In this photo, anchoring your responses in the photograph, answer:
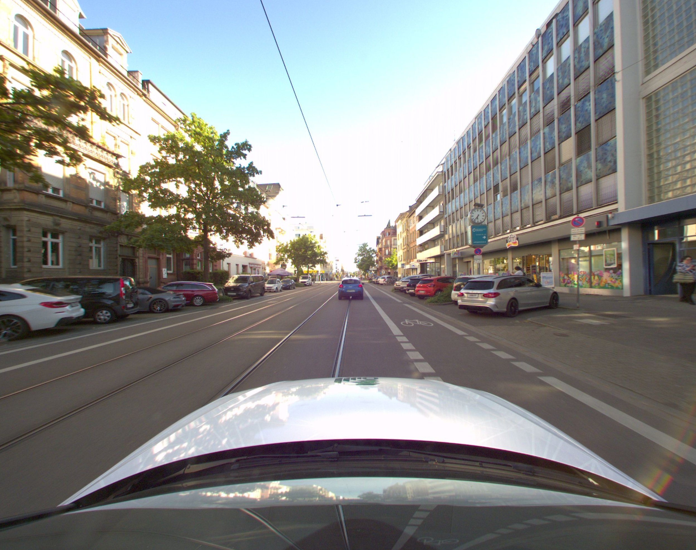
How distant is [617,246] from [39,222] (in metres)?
29.2

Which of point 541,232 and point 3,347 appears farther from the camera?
point 541,232

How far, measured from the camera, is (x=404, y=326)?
8.22m

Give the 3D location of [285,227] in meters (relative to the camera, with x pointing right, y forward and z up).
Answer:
(-13.59, 59.27, 10.19)

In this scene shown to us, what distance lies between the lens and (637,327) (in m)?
6.76

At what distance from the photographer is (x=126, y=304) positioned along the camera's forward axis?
10.8 meters

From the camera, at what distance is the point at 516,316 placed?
9.33 meters

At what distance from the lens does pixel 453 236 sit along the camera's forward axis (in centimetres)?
3354

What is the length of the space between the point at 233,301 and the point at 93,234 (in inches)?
356

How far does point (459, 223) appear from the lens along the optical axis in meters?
31.5

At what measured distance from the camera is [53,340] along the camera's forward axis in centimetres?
768

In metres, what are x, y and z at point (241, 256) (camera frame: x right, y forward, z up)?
(-16.44, 41.72, 2.73)

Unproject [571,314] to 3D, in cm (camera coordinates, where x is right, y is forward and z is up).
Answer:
(730, 867, -128)

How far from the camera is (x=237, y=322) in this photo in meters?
9.70

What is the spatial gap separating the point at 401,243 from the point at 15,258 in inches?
2541

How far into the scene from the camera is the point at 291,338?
685 cm

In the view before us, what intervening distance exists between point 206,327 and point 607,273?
18.7 m

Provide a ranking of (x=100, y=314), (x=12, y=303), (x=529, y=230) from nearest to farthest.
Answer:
1. (x=12, y=303)
2. (x=100, y=314)
3. (x=529, y=230)

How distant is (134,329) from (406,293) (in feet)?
61.2

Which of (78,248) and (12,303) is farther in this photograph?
(78,248)

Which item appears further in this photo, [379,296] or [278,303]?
[379,296]

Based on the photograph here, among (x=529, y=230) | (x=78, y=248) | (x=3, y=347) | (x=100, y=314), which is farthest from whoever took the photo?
(x=529, y=230)

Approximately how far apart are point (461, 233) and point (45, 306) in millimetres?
31882
